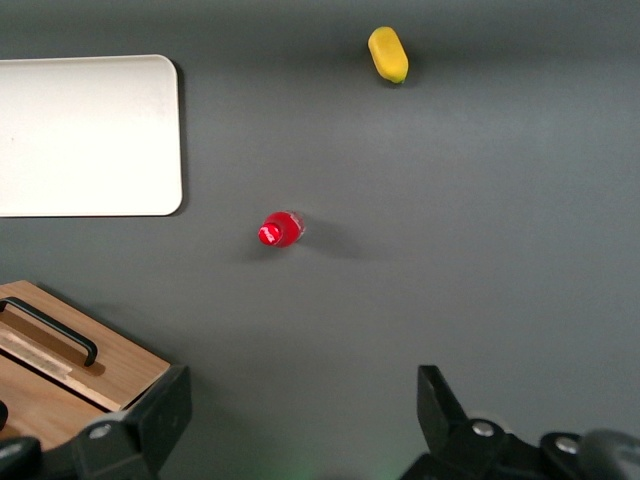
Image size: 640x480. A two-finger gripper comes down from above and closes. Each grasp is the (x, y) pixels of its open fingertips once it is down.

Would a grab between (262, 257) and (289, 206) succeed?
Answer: Yes

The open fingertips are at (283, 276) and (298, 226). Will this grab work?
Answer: No

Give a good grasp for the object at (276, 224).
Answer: [[271, 212], [289, 250]]

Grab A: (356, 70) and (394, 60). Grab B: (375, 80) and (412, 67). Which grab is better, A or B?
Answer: B

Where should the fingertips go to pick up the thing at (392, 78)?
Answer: [[363, 49], [412, 66]]

